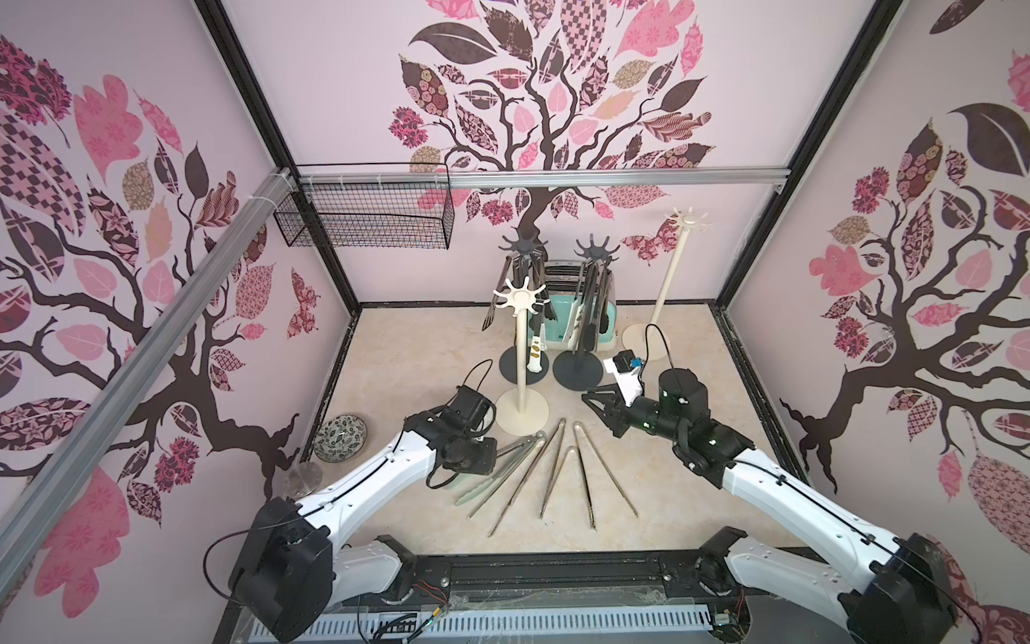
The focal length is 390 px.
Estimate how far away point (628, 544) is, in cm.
80.1
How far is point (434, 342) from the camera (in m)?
1.152
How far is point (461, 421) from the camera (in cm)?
64.6
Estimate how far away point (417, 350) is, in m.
1.129
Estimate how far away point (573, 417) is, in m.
0.979
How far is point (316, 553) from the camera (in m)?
0.394
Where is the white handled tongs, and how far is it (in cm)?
(539, 343), 73.7 cm
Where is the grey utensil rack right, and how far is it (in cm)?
(582, 370), 107.1 cm
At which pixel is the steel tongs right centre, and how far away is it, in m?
(576, 426), 0.966 m
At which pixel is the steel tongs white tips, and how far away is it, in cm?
(573, 331), 86.1 cm
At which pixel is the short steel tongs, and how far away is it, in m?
(572, 449), 0.927 m
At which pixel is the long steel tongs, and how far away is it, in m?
(541, 440), 0.938 m
